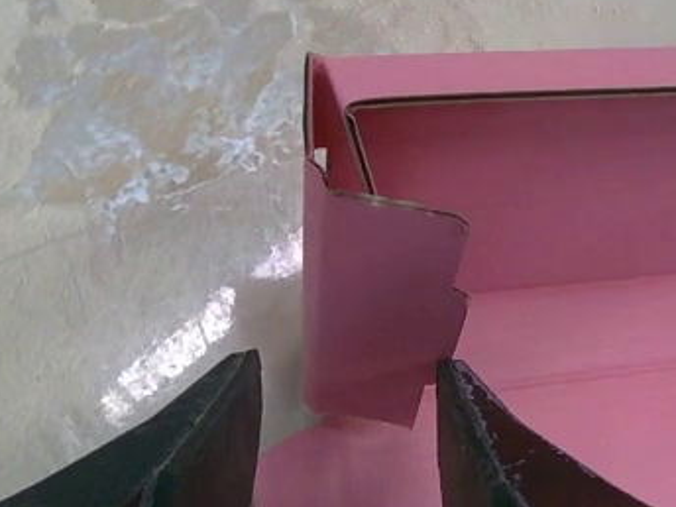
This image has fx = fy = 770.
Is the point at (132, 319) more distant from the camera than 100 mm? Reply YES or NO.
YES
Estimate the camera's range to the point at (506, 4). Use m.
0.229 m.
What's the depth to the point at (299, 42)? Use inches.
About 8.3 in from the camera.
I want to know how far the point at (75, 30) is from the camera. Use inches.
The depth is 7.8 in.
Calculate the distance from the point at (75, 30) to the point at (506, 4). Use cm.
Around 12.3 cm.
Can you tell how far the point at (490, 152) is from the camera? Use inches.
Around 5.4 in.
